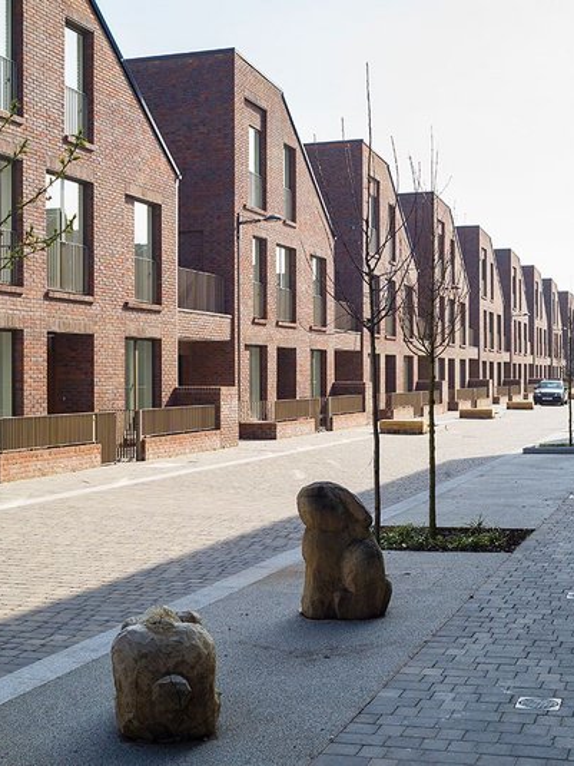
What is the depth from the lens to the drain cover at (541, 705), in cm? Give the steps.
Edge pixels: (514, 703), (561, 706)
Physical span across the line of sight: about 25.0 cm
Apparent span = sqrt((561 - 514)^2 + (706 - 703)^2) = 47 px
Focal length: about 1090 px
Depth = focal length * physical span / apparent span = 1090 * 25.0 / 47 = 579.8 cm
